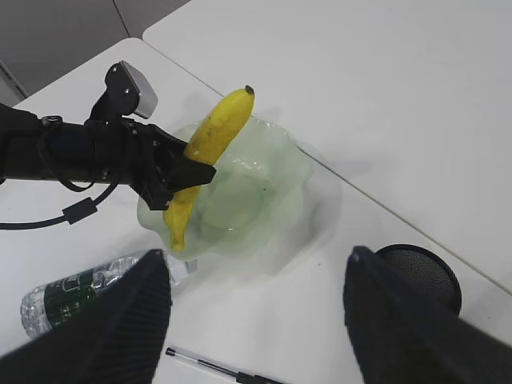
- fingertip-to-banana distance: 25.5 centimeters
